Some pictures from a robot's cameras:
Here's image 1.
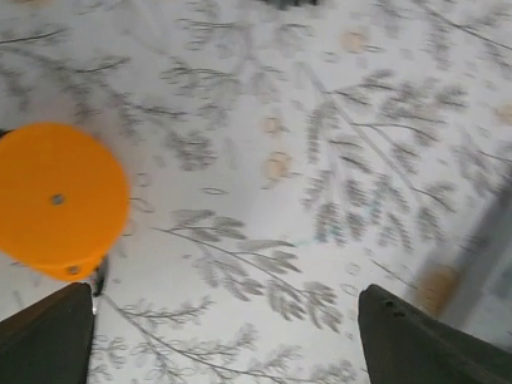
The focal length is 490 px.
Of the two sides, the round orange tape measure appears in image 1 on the left.
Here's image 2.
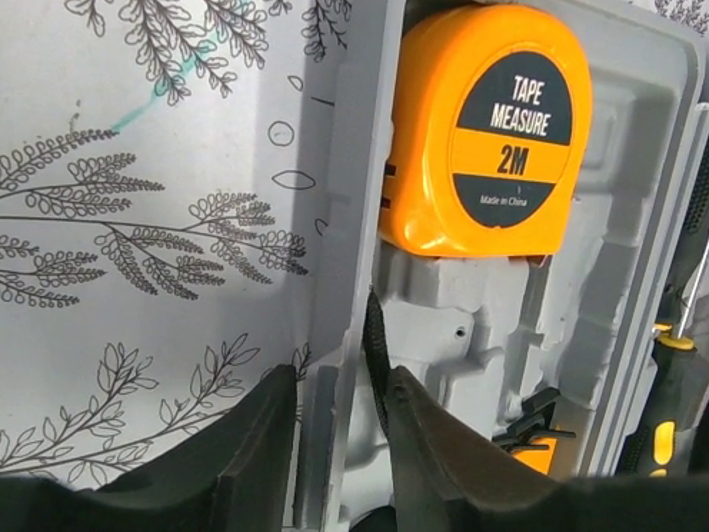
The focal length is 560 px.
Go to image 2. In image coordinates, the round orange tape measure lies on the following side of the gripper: right.
